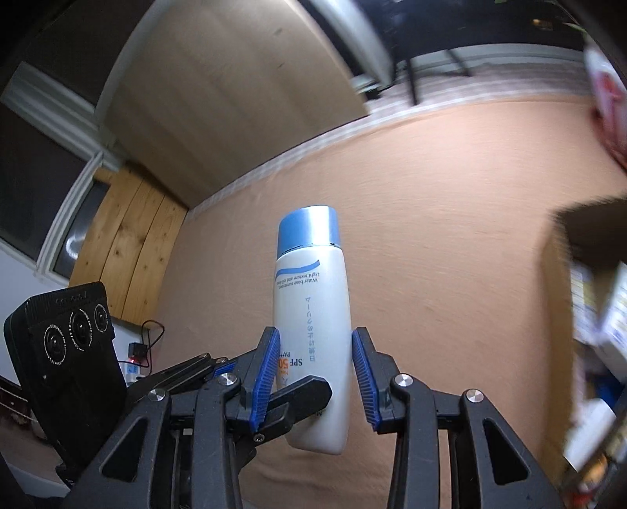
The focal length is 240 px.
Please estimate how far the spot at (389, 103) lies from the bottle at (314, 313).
39.7 centimetres

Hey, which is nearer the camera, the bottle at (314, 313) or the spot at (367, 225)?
The bottle at (314, 313)

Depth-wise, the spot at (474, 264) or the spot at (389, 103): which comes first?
The spot at (474, 264)

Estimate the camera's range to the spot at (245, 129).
40.1 centimetres

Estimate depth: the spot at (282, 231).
13.9 centimetres

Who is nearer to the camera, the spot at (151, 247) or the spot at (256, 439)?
The spot at (256, 439)

